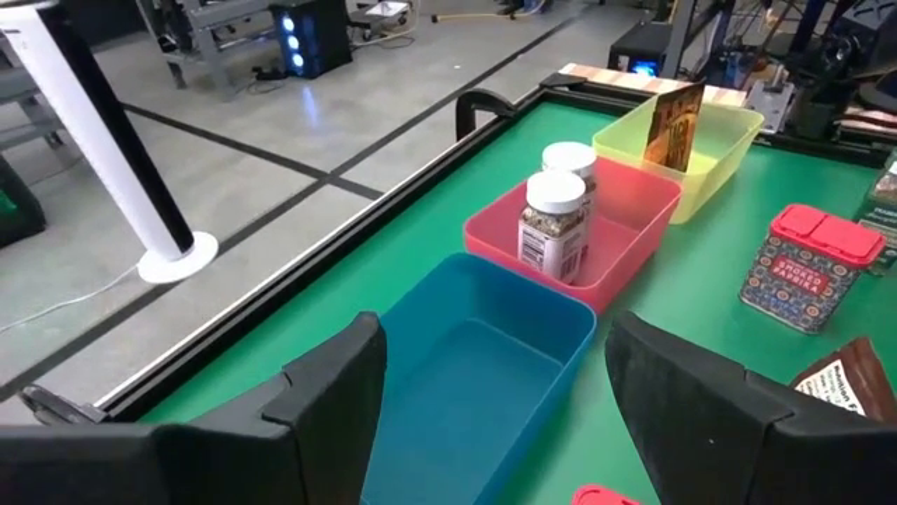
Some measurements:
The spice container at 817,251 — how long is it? Approximately 98 mm
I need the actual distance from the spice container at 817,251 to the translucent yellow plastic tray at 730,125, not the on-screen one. Approximately 327 mm
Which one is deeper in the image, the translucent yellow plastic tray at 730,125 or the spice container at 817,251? The translucent yellow plastic tray
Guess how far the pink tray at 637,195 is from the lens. Approximately 496 mm
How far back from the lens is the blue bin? Approximately 409 mm
